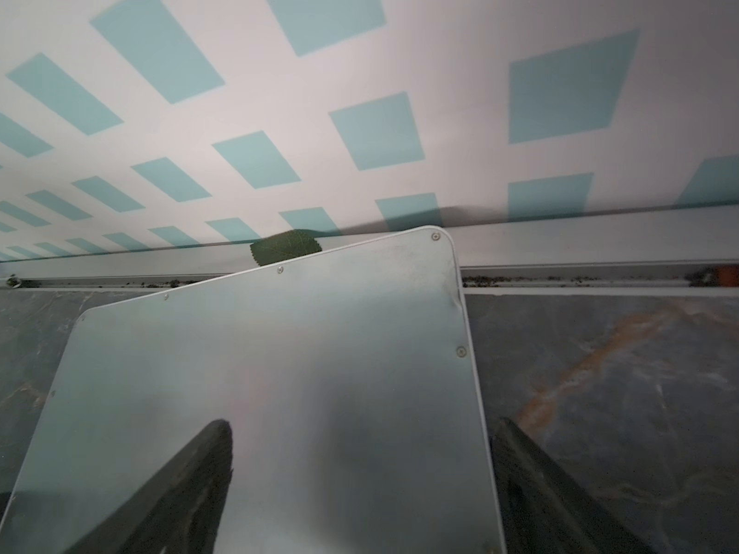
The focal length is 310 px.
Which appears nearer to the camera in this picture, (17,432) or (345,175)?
(345,175)

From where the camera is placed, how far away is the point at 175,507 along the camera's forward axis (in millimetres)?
71

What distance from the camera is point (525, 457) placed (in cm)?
8.0

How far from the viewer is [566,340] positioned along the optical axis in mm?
108

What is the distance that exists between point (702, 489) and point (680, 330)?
3.9 centimetres

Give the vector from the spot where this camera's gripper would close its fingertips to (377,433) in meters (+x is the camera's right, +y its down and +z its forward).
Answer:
(0.005, 0.007, 0.022)

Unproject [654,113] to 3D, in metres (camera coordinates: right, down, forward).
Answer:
(0.098, -0.052, 0.108)

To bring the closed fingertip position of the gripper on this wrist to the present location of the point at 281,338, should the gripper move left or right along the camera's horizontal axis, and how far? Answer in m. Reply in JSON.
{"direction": "left", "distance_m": 0.041}

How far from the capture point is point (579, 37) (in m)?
0.091

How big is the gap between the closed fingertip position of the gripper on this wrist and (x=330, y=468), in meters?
0.034

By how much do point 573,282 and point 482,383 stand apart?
4.8cm

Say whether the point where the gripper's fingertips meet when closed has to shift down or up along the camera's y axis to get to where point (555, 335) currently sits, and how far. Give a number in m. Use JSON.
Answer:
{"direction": "up", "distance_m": 0.029}

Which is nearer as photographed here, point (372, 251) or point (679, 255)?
point (679, 255)

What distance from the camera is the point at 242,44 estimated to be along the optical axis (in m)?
0.104

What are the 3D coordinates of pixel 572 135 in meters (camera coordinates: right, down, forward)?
(0.077, -0.050, 0.119)

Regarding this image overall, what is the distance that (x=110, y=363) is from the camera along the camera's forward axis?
19.0cm

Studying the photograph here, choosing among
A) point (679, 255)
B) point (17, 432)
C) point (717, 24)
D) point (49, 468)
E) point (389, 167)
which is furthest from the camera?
point (17, 432)

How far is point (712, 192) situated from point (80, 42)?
0.250 meters

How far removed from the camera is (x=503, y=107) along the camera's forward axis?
0.113 metres

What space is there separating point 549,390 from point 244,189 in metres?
0.166

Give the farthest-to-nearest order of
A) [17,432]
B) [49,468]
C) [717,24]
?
[17,432], [49,468], [717,24]

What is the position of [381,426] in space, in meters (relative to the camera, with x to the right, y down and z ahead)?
(0.004, 0.053, 0.119)

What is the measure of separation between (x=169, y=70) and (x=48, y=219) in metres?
0.223

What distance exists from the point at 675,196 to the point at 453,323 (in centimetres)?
10.7

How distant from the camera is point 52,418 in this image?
0.619 ft

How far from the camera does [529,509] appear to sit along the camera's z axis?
7.5 cm
